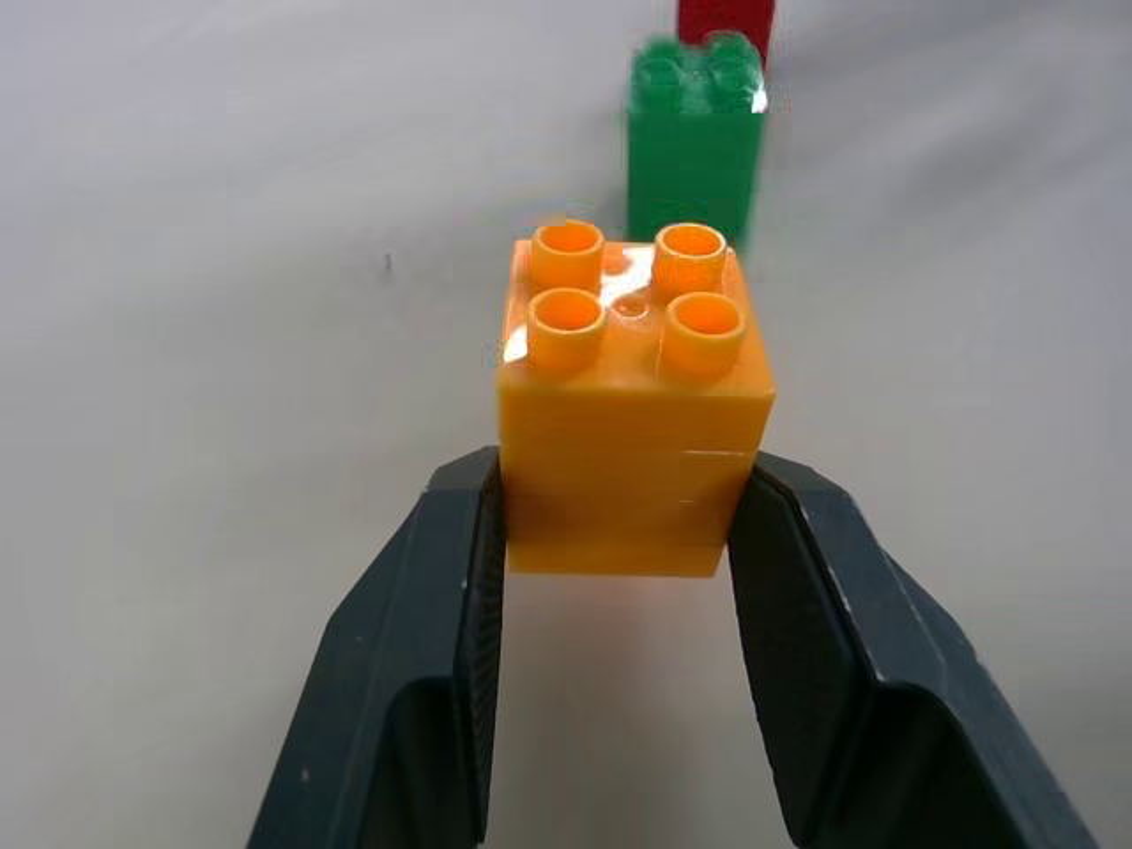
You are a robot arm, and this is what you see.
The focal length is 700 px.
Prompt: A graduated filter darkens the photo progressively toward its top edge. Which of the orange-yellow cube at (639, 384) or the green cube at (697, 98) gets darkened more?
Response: the green cube

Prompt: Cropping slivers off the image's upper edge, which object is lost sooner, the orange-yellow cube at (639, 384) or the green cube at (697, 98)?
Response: the green cube

